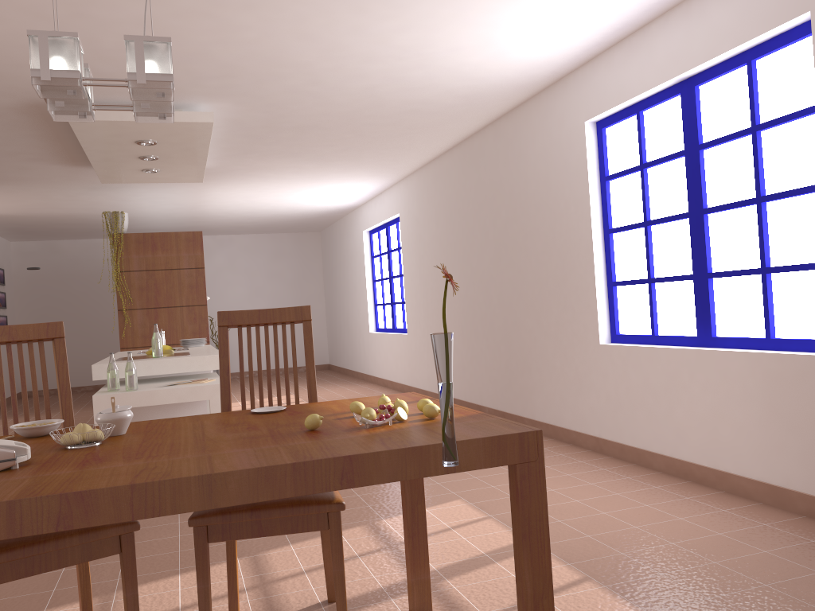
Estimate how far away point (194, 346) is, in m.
6.55
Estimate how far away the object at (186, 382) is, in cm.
442.2
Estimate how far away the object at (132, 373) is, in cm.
420.2
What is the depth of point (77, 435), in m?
1.75
